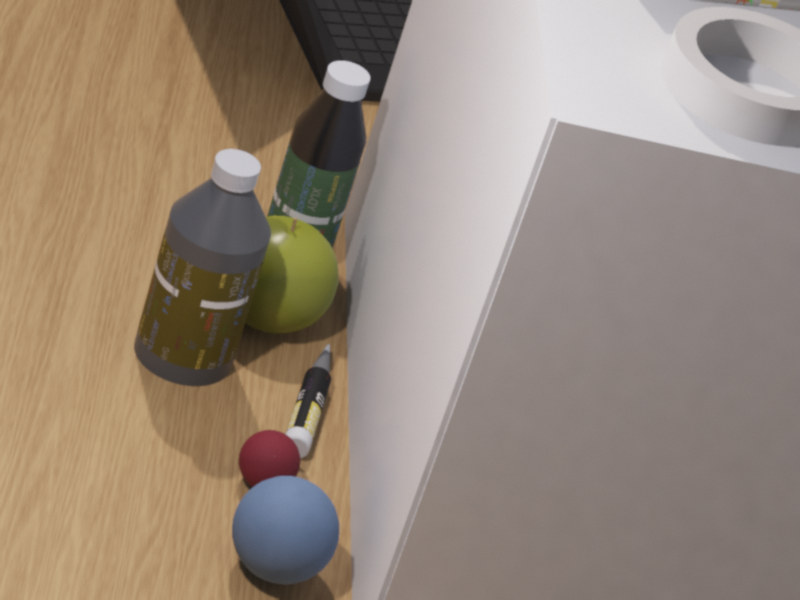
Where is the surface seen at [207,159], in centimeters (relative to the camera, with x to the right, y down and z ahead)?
(-14.3, -10.5, 216.9)

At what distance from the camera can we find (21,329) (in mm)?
1946

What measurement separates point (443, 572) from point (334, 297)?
1.286ft

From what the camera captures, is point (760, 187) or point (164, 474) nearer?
point (760, 187)

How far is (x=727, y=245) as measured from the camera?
1588 millimetres

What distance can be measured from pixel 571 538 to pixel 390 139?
0.419 metres

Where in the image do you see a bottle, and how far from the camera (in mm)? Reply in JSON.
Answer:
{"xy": [324, 153], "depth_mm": 2012}

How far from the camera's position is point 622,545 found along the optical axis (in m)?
1.714

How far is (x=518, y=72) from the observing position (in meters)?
1.645

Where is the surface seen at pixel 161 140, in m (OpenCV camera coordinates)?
(-0.178, -0.119, 2.172)

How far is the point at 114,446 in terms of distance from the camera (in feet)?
6.151

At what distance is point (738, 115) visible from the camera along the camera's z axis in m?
1.569

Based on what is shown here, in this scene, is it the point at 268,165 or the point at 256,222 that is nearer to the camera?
the point at 256,222

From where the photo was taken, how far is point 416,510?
1695 millimetres

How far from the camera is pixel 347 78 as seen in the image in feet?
6.555

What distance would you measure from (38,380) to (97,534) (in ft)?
0.486

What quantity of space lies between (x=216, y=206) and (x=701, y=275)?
1.321ft

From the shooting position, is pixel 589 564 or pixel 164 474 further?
pixel 164 474
